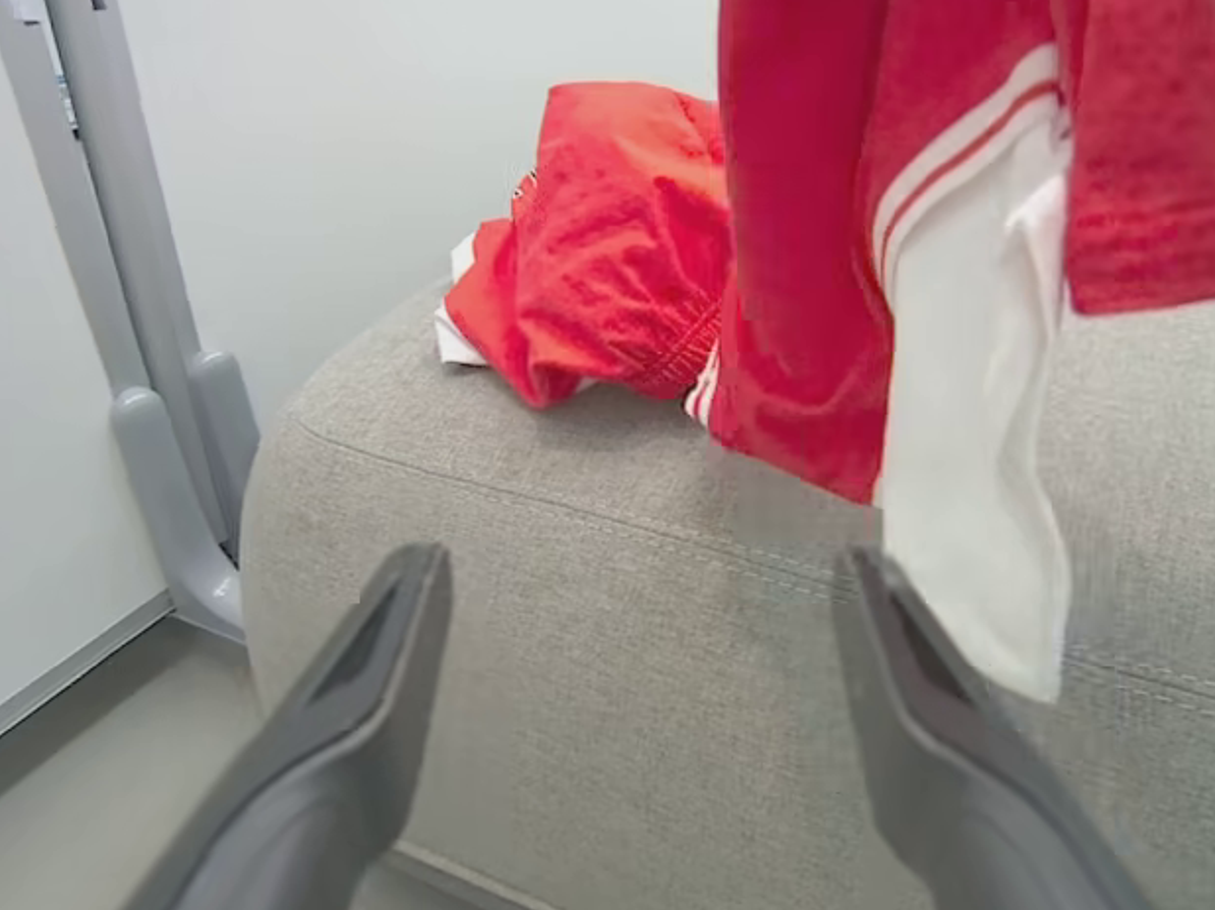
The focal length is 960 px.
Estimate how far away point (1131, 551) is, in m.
0.32
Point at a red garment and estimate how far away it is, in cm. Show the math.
Pixel: (588, 293)
Opposite edges: (540, 406), (682, 95)
Size in the image = sqrt((682 - 540)^2 + (406 - 95)^2) = 342 px
Real size: about 13.3 cm
Depth = focal length * real size / size in the image = 960 * 13.3 / 342 = 37.3 cm
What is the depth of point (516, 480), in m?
0.39
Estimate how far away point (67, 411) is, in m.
0.62
